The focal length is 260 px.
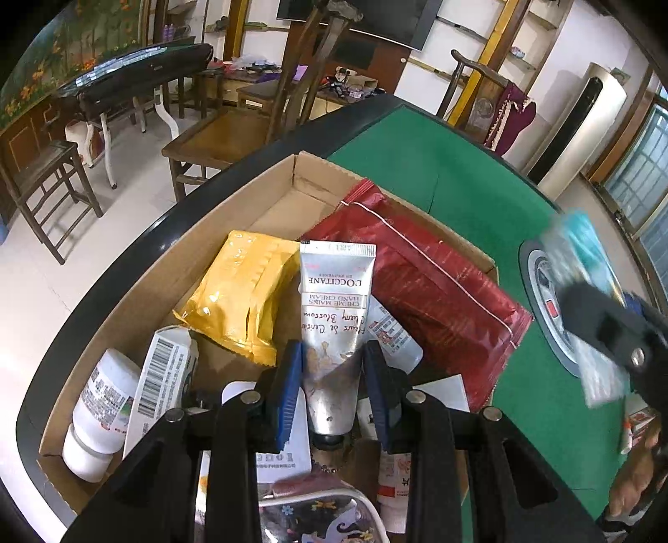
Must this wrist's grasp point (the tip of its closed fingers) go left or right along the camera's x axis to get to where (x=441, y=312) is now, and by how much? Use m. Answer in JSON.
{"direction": "right", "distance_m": 0.065}

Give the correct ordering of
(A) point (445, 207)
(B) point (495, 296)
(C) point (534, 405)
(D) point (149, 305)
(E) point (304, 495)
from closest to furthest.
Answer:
(E) point (304, 495) → (D) point (149, 305) → (B) point (495, 296) → (C) point (534, 405) → (A) point (445, 207)

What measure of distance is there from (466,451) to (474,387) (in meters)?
0.075

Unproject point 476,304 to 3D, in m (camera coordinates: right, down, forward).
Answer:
(0.090, 0.015, 0.144)

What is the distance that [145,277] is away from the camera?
11.4 cm

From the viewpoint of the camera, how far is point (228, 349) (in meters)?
0.139

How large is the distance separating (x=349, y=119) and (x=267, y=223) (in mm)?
290

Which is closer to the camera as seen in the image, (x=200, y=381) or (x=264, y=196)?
(x=200, y=381)

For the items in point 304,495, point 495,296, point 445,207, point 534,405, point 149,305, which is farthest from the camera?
point 445,207

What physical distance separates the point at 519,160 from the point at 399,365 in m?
2.488

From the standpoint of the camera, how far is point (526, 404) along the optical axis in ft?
0.549

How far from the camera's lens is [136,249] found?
158 mm

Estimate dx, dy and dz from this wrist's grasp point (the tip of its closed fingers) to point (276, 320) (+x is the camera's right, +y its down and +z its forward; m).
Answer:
(-0.035, -0.010, 0.025)

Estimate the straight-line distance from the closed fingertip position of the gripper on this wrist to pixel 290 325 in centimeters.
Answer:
3.8

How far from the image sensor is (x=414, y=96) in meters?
1.654

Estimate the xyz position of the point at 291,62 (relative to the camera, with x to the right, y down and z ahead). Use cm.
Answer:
(-9.5, -49.6, 41.7)

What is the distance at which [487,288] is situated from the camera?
14.8 cm

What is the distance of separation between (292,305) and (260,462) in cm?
9.8

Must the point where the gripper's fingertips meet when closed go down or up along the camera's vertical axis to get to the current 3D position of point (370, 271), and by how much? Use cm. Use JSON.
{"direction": "up", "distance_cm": 4.0}

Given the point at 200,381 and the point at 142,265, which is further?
the point at 142,265

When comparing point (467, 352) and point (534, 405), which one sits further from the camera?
point (534, 405)

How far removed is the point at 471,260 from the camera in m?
0.198

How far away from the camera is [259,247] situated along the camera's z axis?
148mm

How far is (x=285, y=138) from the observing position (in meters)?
0.284

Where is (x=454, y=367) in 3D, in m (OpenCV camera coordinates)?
(0.070, 0.050, 0.131)

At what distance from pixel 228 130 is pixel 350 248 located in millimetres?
916

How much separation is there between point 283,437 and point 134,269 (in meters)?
0.165
